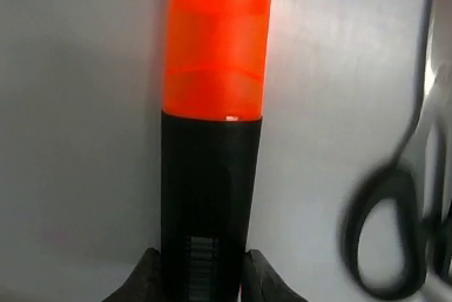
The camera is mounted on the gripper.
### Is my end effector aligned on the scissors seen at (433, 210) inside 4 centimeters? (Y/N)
N.

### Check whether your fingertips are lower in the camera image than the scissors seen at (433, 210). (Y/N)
Y.

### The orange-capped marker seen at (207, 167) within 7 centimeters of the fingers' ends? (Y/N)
Y.

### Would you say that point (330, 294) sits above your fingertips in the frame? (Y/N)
N.

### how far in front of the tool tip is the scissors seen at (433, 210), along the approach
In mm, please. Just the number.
13

